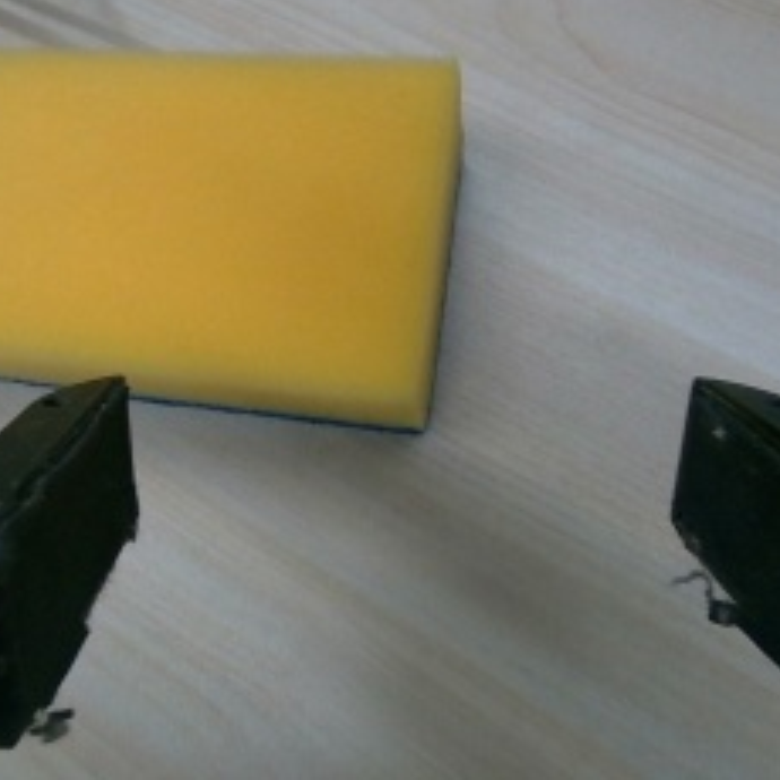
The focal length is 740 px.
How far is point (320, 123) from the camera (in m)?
0.143
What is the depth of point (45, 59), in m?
0.157
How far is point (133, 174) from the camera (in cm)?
14.7
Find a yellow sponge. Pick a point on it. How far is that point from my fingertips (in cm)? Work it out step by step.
Where the fingertips would meet: pixel (399, 429), depth ≈ 11.2 cm
Yellow sponge: pixel (184, 232), depth ≈ 14.2 cm
Ahead = object depth - fingertip depth = 14.2 - 11.2 = 3.0 cm
Right of the fingertips ≈ -3.9 cm
Down from the fingertips ≈ -3.6 cm
Total distance = √(ahead² + right² + down²) = √(3.0² + (-3.9)² + (-3.6)²) = 6.1 cm
